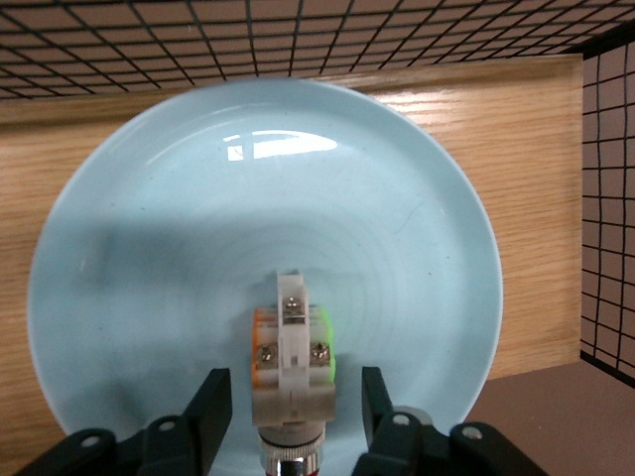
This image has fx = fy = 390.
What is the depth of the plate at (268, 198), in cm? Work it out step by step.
True size ≈ 18.4 cm
Edges: (30, 277), (501, 277)
Size in pixels = 501 − 30 = 471 px
Depth = focal length × true size ÷ size in pixels = 390 × 18.4 ÷ 471 = 15.2 cm
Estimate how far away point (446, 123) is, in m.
0.171
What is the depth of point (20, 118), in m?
0.145
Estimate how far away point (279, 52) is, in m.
0.152
